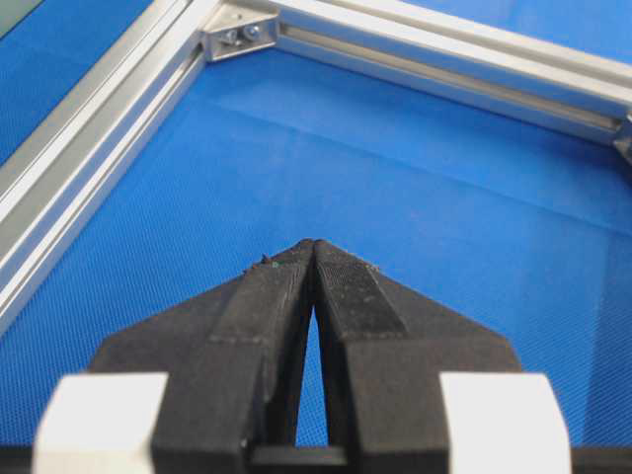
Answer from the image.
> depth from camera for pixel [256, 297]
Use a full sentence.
Along the camera's viewing axis, pixel [256, 297] is 10.3 cm out.
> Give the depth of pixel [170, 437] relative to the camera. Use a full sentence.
The distance between the lens and pixel [170, 437] is 6.4 cm.
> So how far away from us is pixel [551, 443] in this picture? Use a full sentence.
Relative to the camera, pixel [551, 443] sits at a depth of 6.4 cm.
